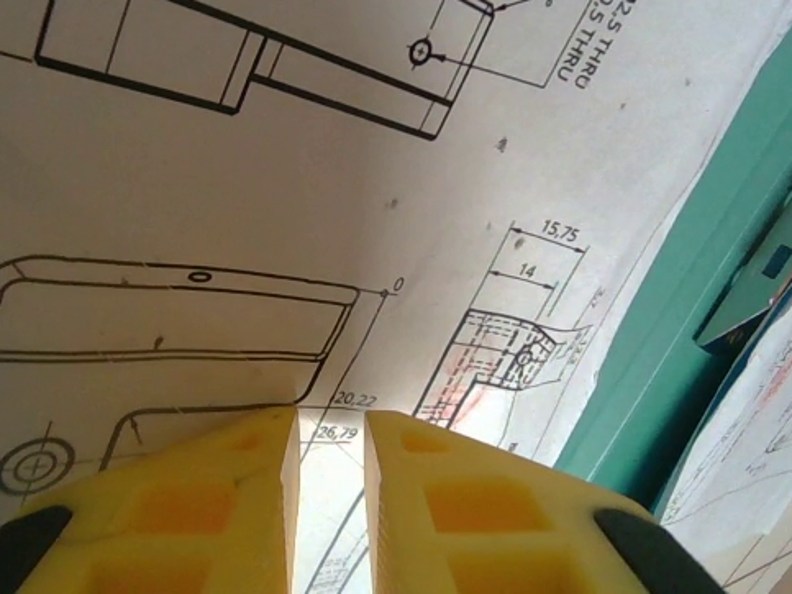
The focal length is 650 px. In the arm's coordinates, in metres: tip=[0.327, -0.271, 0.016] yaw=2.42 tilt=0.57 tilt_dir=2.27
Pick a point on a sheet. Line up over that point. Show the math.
Sheet: at (213, 114)
Going straight down, the gripper lands at: (320, 427)
Gap right in the picture ≈ -0.012 m
Gap up in the picture ≈ 0.052 m
Picture right, in the arm's axes = (cos(yaw), sin(yaw)) = (cos(2.42), sin(2.42)) = (-0.751, 0.661)
Picture up, in the arm's axes = (-sin(yaw), cos(yaw)) = (-0.661, -0.751)
Move = gap right · picture right + gap up · picture up = -0.012 · (-0.751, 0.661) + 0.052 · (-0.661, -0.751) = (-0.025, -0.047) m
Goal = tip + move = (0.327, -0.271) + (-0.025, -0.047) = (0.302, -0.318) m
Length of the move = √((-0.025)² + (-0.047)²) = 0.053 m
Lined up to begin with (within 0.02 m)? 0.053 ≥ 0.02, so no
